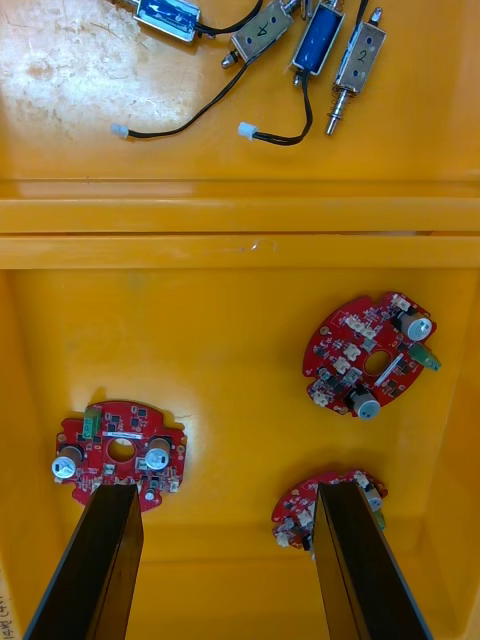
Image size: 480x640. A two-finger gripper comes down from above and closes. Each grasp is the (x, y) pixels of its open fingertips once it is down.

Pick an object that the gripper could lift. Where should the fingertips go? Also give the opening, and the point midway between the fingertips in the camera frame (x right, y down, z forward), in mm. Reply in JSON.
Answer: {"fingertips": [[355, 424], [441, 334]], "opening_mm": 87, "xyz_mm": [116, 49, 272]}

